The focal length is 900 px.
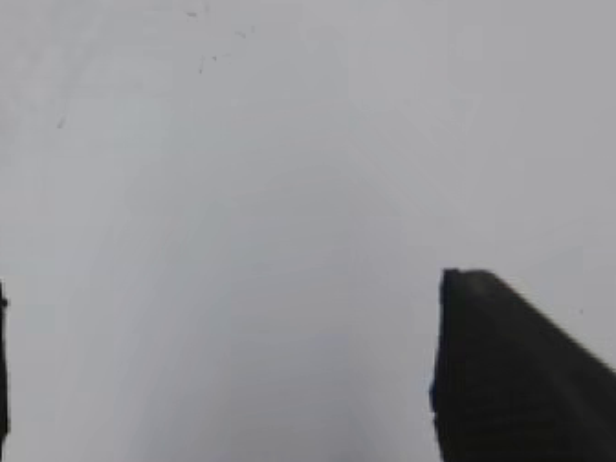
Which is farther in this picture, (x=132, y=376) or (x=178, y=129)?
(x=178, y=129)

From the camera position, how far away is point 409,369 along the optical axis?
0.372 meters

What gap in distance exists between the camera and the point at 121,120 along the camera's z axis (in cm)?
41.9

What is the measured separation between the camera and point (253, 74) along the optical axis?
442 mm

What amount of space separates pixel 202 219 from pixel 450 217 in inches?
4.37

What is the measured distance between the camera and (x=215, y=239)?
39.2cm

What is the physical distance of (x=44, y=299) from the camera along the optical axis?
1.209 feet

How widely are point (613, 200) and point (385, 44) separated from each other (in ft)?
0.434

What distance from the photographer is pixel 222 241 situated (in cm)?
39.2

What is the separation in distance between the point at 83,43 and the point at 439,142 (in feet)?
0.600

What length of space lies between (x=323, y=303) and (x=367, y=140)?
0.089 meters

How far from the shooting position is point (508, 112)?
0.446m

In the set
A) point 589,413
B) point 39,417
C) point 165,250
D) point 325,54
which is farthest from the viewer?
point 325,54

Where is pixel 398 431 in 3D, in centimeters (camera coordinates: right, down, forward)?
(3.4, 7.7, 35.9)

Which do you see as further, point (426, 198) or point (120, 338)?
point (426, 198)

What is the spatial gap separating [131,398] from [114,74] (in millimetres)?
165

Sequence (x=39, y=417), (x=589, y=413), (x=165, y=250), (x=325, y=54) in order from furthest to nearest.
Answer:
(x=325, y=54), (x=165, y=250), (x=39, y=417), (x=589, y=413)

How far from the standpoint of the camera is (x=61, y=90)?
42.4cm

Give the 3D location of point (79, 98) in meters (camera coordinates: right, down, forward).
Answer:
(-0.110, -0.064, 0.422)

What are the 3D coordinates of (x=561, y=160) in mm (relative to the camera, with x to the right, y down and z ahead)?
(119, -34, 434)

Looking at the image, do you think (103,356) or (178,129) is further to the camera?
(178,129)

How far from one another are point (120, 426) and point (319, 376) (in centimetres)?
8.0

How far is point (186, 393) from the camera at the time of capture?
14.02 inches
